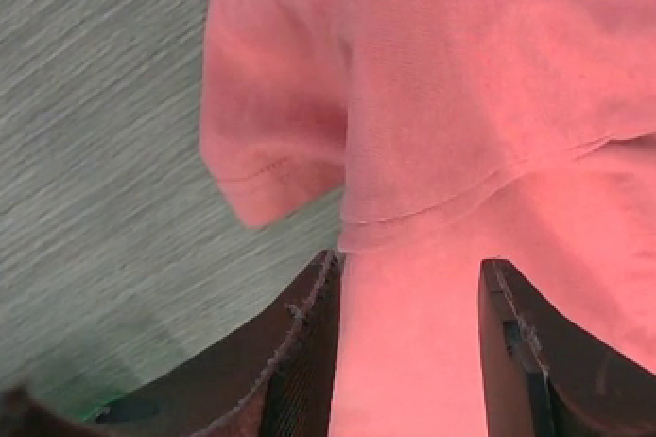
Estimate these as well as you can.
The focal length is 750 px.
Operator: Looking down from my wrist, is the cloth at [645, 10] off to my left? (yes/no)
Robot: no
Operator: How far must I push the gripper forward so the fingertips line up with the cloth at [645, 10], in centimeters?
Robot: 12.4
